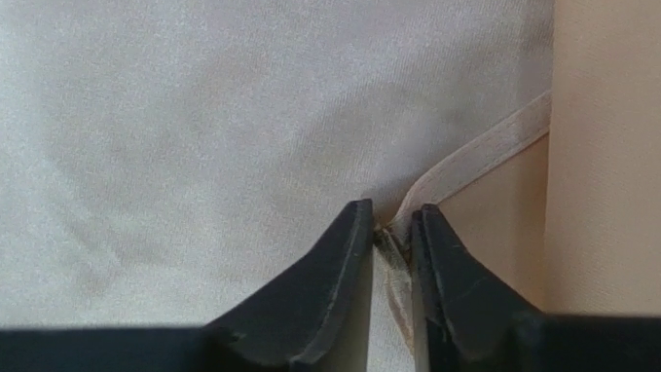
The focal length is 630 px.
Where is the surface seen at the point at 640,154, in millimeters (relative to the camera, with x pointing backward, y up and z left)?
(-138, 7, -71)

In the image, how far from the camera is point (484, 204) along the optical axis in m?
0.149

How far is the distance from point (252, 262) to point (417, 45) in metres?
0.067

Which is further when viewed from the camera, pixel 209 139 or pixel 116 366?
pixel 209 139

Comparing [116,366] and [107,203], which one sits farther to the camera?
[107,203]

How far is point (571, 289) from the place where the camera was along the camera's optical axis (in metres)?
0.148

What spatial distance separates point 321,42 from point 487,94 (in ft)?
0.133

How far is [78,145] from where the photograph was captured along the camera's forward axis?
0.162 metres

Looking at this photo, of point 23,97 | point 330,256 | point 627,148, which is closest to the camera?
point 330,256

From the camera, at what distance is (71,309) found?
17.3 cm

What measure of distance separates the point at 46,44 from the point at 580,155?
0.131 meters

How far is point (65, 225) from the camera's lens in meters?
0.168

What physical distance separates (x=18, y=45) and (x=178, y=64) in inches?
1.60

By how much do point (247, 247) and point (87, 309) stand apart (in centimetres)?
4.7

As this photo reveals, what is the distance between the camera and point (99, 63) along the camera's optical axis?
156 mm

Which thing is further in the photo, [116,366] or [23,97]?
[23,97]

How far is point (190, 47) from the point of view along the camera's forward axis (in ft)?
0.498

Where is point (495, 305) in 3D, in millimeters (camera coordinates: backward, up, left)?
(-85, -16, -23)

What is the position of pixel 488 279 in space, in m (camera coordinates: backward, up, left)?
(-0.095, -0.014, -0.024)

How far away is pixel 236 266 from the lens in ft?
0.533

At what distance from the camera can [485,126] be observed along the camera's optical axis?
0.473 ft

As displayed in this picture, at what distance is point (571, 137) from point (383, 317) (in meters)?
0.064

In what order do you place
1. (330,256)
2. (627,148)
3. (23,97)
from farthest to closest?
(23,97)
(627,148)
(330,256)
